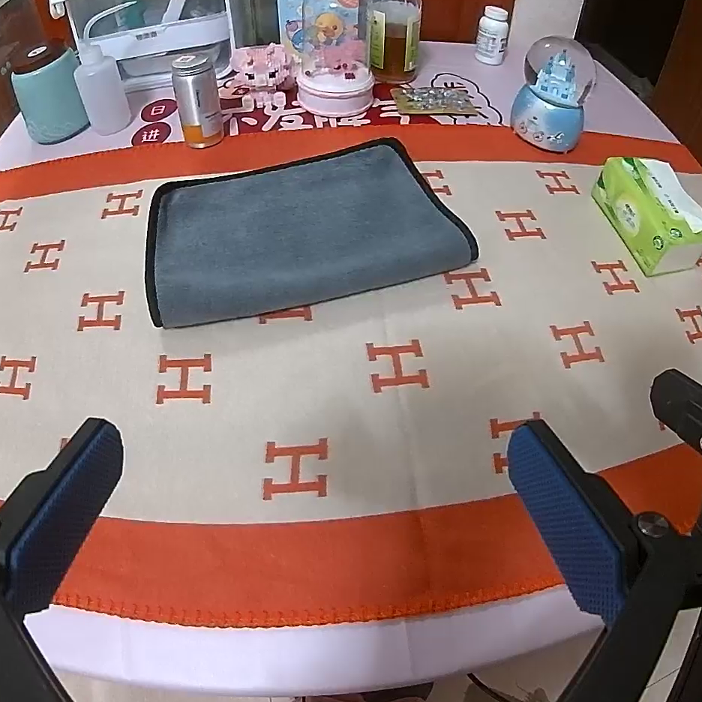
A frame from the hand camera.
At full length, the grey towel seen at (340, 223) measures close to 0.296 m.
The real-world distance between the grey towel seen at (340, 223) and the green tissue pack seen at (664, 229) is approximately 0.351 m.
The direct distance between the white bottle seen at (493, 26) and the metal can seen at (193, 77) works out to 0.508 m.
